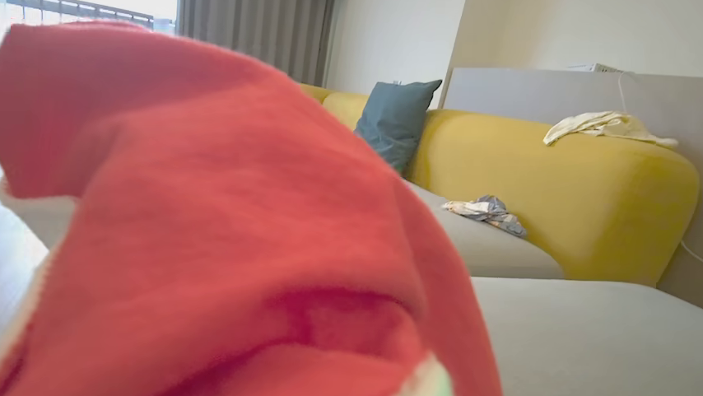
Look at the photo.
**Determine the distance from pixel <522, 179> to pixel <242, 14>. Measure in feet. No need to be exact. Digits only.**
10

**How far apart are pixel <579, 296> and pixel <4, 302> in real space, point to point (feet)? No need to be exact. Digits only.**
4

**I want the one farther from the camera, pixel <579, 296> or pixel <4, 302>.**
pixel <4, 302>

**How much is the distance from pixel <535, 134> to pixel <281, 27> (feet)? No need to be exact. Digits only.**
9

